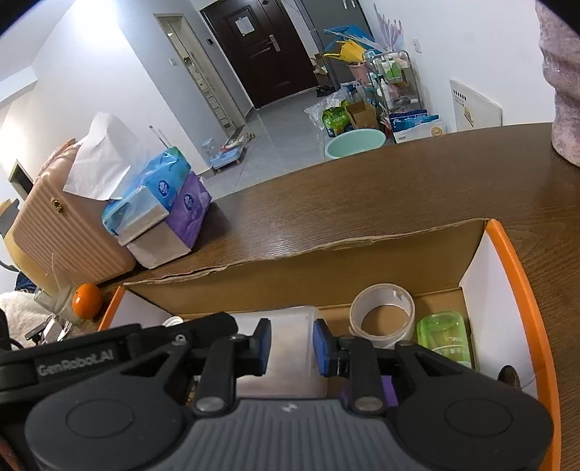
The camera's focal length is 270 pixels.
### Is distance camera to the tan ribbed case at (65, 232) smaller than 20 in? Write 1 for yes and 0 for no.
1

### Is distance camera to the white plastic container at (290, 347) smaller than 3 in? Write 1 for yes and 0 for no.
0

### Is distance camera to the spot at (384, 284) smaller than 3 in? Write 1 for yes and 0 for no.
0

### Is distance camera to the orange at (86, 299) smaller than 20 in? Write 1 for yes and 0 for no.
1

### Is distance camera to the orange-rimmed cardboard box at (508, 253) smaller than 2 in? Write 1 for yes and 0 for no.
0

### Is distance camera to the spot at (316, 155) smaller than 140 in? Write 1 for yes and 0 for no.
1

